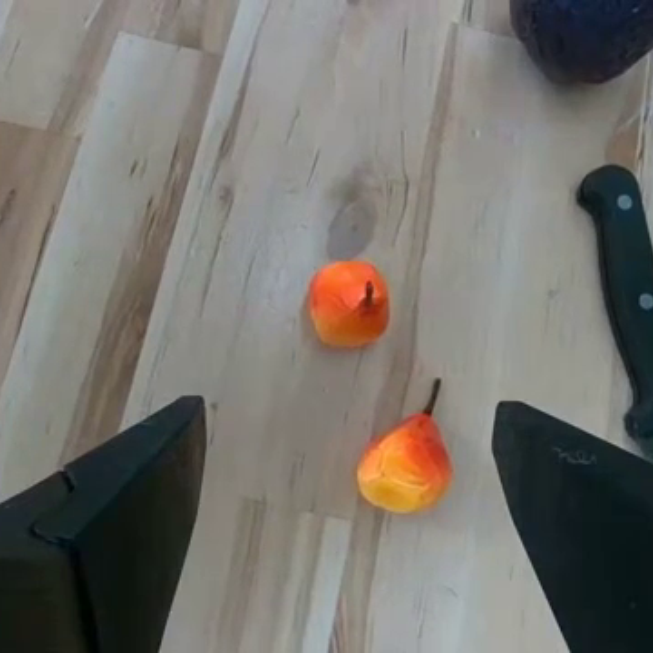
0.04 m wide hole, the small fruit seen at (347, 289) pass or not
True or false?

True.

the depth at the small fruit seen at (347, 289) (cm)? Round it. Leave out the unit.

20

